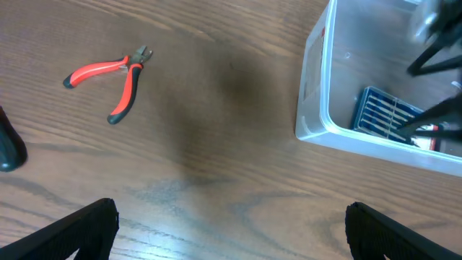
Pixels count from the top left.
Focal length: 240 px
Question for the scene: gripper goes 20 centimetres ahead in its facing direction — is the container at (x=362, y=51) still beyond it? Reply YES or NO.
YES.
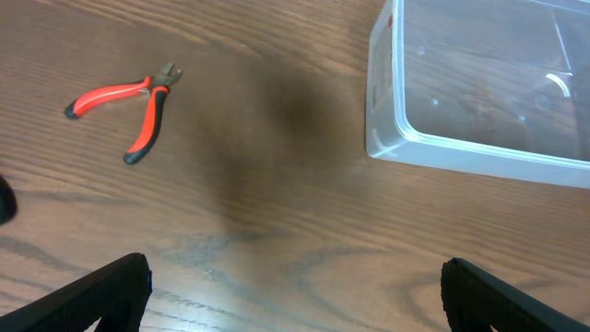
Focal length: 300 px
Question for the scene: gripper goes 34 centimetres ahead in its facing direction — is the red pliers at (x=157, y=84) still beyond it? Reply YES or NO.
NO.
